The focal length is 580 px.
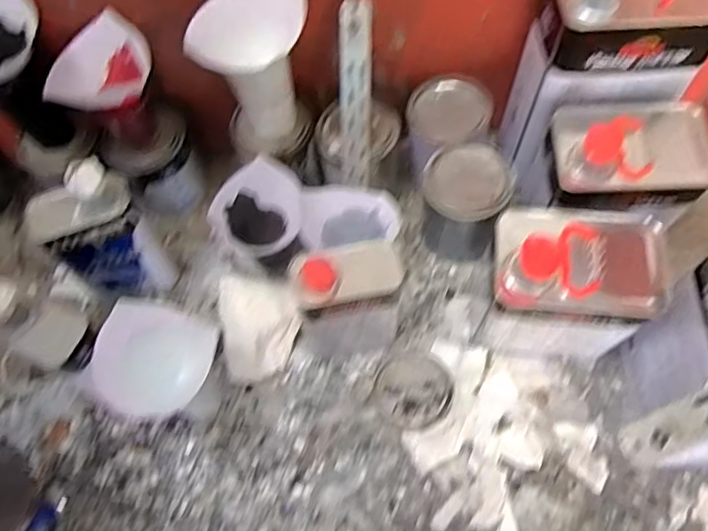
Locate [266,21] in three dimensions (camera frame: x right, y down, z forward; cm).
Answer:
(-8.9, -25.1, 60.0)

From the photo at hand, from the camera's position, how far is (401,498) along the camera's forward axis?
25.97 inches

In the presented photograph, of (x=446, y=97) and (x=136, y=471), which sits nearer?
(x=136, y=471)

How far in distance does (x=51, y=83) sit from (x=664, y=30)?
0.654 metres

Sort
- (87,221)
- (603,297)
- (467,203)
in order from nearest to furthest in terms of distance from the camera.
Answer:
(603,297)
(87,221)
(467,203)

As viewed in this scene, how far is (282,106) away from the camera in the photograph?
0.707 metres

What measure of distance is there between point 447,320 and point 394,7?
0.387 meters

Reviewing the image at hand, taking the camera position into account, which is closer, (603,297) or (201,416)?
(603,297)

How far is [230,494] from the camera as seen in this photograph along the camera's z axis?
667 millimetres

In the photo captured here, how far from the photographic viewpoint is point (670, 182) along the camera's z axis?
2.035 feet

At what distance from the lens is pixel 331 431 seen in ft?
2.277

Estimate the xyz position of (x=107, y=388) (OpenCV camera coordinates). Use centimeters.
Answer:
(-25.3, 12.7, 60.2)

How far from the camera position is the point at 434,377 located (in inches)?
27.65

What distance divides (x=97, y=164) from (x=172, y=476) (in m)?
0.361

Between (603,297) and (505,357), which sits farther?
(505,357)

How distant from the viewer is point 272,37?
60.0 cm

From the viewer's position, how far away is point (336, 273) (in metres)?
0.592

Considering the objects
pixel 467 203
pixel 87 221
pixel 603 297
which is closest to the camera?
pixel 603 297

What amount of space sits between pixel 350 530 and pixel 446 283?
32.7cm

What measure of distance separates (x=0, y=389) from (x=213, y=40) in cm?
51.1

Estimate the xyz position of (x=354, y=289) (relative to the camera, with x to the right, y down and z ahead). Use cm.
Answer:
(0.0, 2.4, 59.4)

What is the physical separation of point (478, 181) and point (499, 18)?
0.197m

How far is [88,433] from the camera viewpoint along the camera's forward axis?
0.705m
